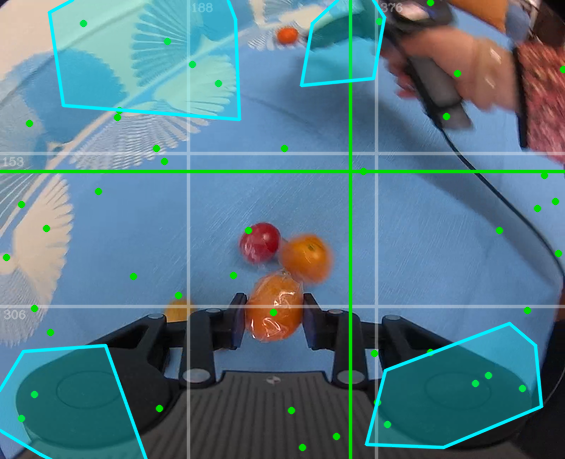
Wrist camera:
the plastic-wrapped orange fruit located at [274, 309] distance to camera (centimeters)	13.0
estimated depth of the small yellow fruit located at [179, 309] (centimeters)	17.8
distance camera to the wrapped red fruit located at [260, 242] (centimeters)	18.8
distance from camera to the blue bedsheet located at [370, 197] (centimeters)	21.7
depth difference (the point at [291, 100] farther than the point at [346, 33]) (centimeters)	8.5
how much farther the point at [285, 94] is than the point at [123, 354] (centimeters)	22.4
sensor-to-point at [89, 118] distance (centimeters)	27.4
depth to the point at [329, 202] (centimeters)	22.0
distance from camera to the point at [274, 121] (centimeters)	26.7
